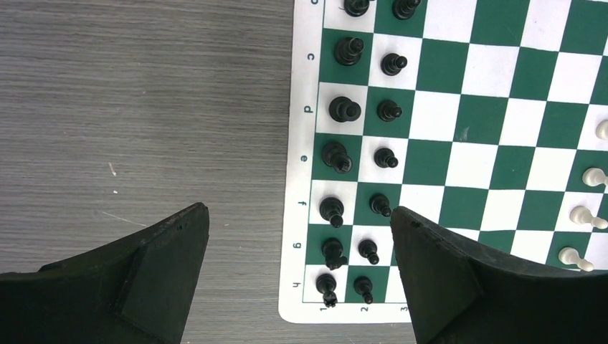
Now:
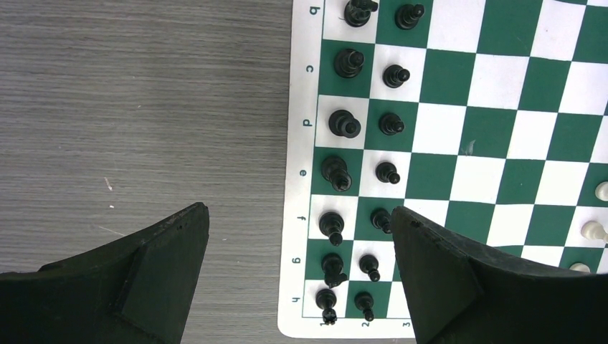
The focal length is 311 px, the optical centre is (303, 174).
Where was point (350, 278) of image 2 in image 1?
[350, 263]
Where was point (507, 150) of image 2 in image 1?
[500, 137]
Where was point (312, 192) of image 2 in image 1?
[313, 177]
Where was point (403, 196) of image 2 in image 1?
[400, 182]
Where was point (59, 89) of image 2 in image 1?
[65, 75]
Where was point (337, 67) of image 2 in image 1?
[337, 55]
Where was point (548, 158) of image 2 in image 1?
[538, 144]
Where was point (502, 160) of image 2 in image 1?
[495, 147]
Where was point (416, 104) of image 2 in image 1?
[413, 91]
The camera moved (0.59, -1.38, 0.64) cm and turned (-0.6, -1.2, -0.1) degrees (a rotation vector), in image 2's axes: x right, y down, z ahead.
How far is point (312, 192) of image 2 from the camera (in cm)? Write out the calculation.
Same point in image 1: (313, 177)
Lens distortion: small
Without the rotation = (313, 177) rotated by (0.6, 1.2, 0.1) degrees = (320, 174)
Shift in y = 174 - 192 = -18 px
Pixels from centre = 174 - 174 = 0 px
Depth = (focal length · move down - pixels from centre · move ahead) / shift = (311 · (-1.38) - 0 · 0.64) / (-18) = (-429.18 - 0) / (-18) = -429.18 / (-18) = 23.8 cm
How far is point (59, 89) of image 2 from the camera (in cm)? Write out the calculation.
Same point in image 1: (65, 75)
Lens distortion: small
Without the rotation = (65, 75) rotated by (0.6, 1.2, 0.1) degrees = (75, 73)
Shift in x = 75 - 59 = 16 px
Pixels from centre = 75 - 303 = -228 px
Depth = (focal length · move right - pixels from centre · move ahead) / shift = (311 · 0.59 - (-228) · 0.64) / 16 = (183.49 - (-145.92)) / 16 = 329.41 / 16 = 20.6 cm
